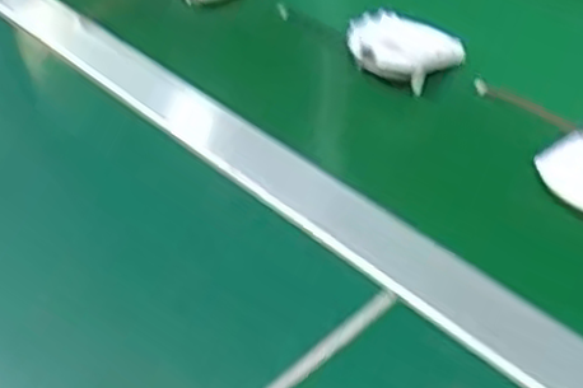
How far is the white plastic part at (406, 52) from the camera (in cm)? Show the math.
Opposite edges: (353, 18), (452, 67)
Real size ≈ 7.5 cm
Size in pixels = √((452 - 353)² + (67 - 18)²) = 110 px
Focal length ≈ 900 px
Distance = focal length × real size / size in pixels = 900 × 7.5 / 110 = 61.4 cm
